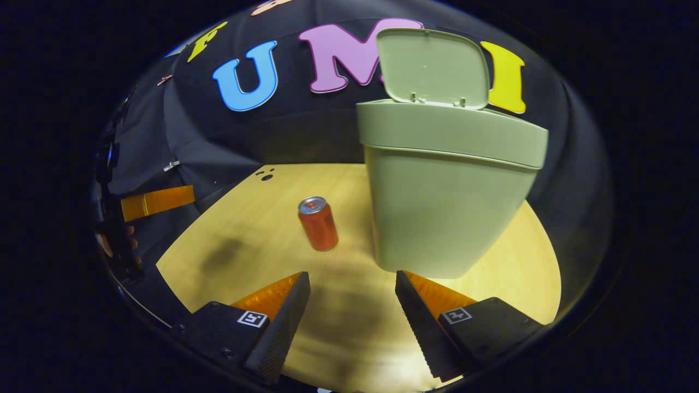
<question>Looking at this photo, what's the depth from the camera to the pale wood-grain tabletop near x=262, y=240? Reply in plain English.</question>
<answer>The estimated depth of the pale wood-grain tabletop near x=262, y=240 from the camera is 39.0 centimetres.</answer>
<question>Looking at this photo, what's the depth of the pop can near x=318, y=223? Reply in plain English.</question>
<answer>The estimated depth of the pop can near x=318, y=223 from the camera is 30.0 centimetres.</answer>
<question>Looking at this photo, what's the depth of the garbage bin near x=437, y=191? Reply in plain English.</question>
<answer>The estimated depth of the garbage bin near x=437, y=191 from the camera is 15.1 centimetres.</answer>
